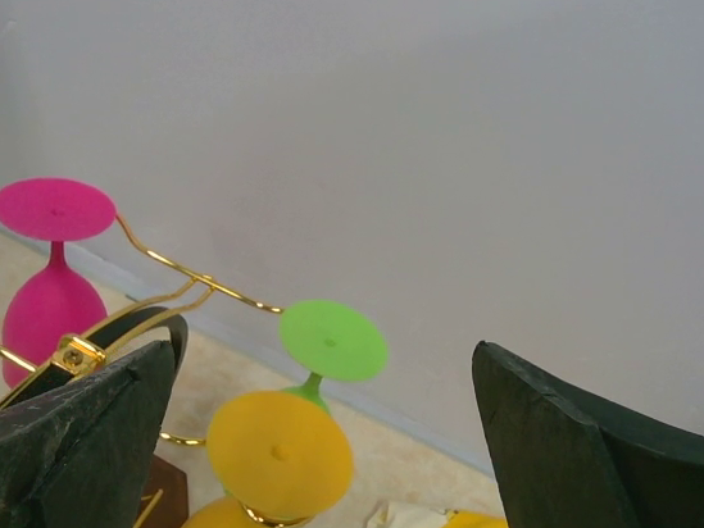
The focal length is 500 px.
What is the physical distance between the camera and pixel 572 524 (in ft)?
0.293

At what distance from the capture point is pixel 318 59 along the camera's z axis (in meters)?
0.464

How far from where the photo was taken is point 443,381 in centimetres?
61.7

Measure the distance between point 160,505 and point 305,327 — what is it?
0.249 m

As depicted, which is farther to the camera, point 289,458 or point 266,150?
point 266,150

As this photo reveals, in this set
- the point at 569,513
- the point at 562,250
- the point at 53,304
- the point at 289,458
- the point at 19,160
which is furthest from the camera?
the point at 19,160

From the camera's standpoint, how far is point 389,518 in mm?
511

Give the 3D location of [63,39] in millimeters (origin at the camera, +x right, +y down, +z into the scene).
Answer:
(-297, -232, 511)

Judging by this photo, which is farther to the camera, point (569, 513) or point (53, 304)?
point (53, 304)

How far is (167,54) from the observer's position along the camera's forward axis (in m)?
0.495

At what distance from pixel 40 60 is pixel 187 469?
45.9 centimetres

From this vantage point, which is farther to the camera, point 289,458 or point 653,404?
point 653,404

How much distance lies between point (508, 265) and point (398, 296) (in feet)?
0.410

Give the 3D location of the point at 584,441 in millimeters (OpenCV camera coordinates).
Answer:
(40, 30, 86)

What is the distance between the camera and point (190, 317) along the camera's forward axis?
643 millimetres

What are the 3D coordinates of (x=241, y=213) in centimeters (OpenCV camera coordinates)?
(-12.5, -5.7, 56.8)

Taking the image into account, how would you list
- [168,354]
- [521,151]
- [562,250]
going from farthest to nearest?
[562,250], [521,151], [168,354]

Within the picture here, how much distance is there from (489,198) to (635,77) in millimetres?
151

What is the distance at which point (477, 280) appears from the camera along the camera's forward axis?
539mm

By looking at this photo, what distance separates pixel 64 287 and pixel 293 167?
250 mm

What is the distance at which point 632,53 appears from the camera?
405mm

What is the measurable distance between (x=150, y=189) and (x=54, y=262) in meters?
0.238

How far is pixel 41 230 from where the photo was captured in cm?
31.8
